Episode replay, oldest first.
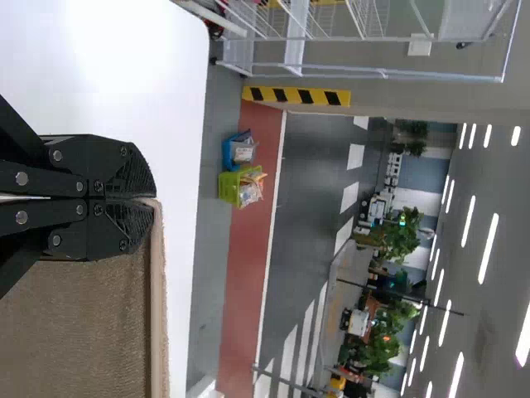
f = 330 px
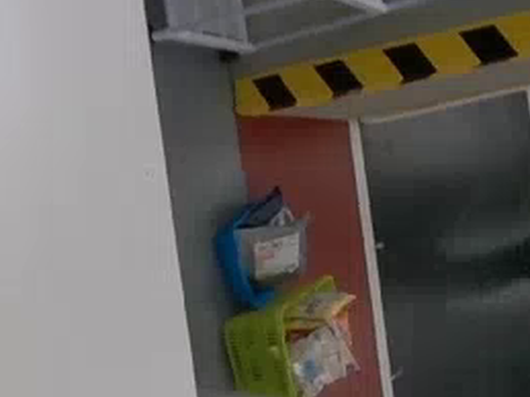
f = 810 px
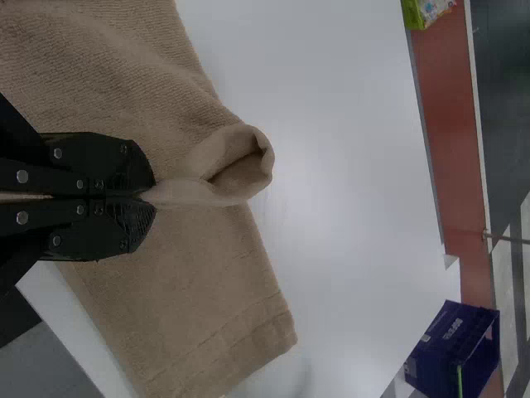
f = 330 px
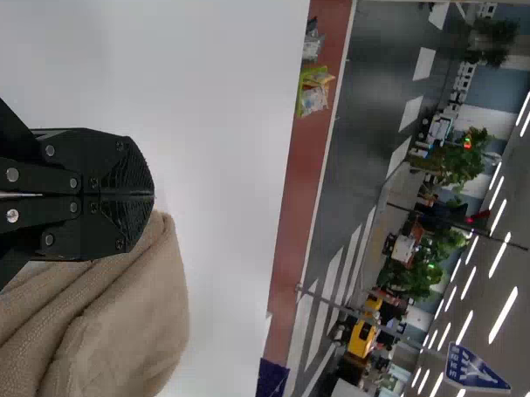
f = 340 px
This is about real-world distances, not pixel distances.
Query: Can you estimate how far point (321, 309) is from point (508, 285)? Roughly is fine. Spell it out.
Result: Thirteen feet.
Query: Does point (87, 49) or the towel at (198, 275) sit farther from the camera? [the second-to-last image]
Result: The towel at (198, 275).
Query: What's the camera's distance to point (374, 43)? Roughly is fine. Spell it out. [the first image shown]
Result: Seven feet.
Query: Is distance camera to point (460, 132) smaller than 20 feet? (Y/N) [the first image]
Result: N.
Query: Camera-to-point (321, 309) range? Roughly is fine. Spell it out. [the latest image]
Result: Eighteen feet.
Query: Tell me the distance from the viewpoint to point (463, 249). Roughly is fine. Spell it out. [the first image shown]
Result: Twenty-five feet.
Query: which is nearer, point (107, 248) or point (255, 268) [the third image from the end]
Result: Point (107, 248).
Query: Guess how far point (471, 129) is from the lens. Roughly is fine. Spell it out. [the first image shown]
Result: Thirty-two feet.
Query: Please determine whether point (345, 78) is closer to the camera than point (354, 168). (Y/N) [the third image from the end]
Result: Y.
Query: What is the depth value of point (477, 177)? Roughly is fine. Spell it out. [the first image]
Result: Twenty-five feet.
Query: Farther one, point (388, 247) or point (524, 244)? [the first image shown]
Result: Point (388, 247).
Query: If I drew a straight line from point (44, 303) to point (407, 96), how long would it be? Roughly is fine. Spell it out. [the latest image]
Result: Twenty-one feet.
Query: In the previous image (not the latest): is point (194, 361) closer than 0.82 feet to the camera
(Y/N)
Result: N.
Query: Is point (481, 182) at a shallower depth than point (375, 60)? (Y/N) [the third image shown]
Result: N.
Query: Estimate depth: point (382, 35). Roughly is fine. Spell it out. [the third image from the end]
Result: Seven feet.
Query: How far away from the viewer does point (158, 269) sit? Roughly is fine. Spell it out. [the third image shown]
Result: One foot.
